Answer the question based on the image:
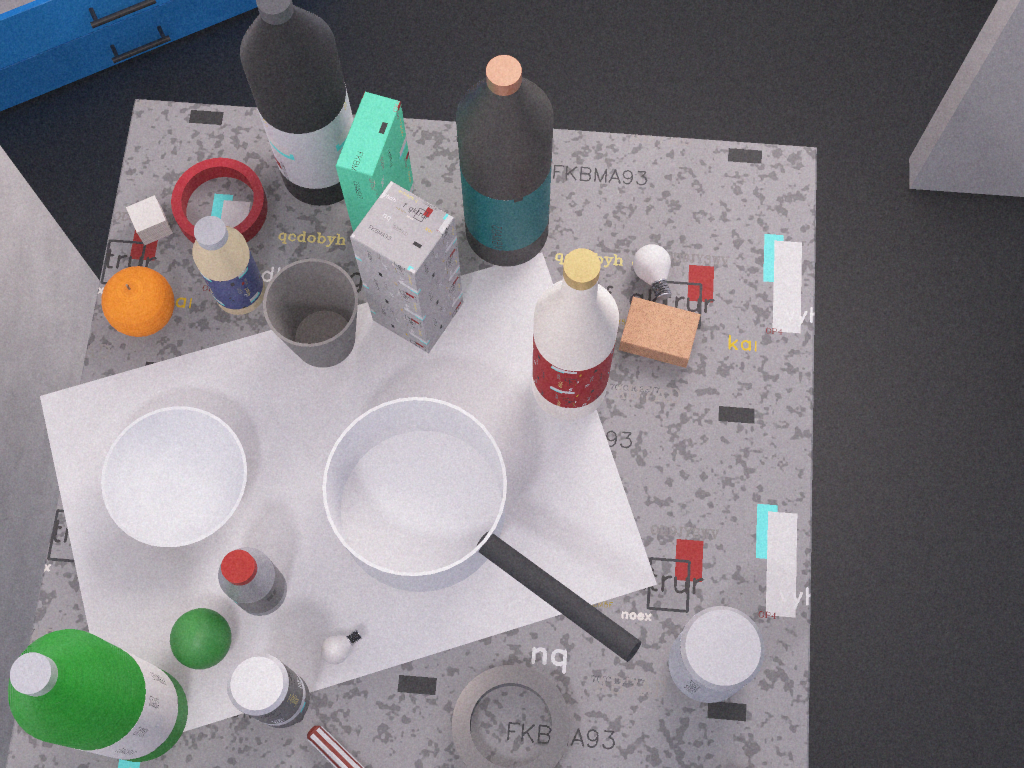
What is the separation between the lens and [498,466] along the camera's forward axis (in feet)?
4.296

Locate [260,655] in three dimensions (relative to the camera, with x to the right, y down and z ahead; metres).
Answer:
(-0.216, 0.233, 1.185)

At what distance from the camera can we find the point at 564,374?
49.62 inches

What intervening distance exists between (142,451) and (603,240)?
518 mm

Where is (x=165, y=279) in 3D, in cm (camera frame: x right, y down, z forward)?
(-35.1, -10.6, 140.0)

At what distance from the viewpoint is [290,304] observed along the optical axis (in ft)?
4.542

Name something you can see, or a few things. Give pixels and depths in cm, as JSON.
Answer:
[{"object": "cup", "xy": [313, 310], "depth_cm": 142.1}, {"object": "pot", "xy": [436, 507], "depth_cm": 135.8}]

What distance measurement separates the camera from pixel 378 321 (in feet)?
4.650

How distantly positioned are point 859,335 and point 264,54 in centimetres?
146.0

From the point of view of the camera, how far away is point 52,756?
1.288m

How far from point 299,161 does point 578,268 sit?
15.47 inches

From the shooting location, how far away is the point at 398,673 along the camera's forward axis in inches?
51.60

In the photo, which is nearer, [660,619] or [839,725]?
[660,619]

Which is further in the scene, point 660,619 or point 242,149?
point 242,149

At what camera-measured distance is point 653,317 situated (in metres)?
1.398

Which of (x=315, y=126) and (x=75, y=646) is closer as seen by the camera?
(x=75, y=646)

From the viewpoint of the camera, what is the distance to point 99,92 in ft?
8.450

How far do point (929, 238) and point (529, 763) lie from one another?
1.539 metres
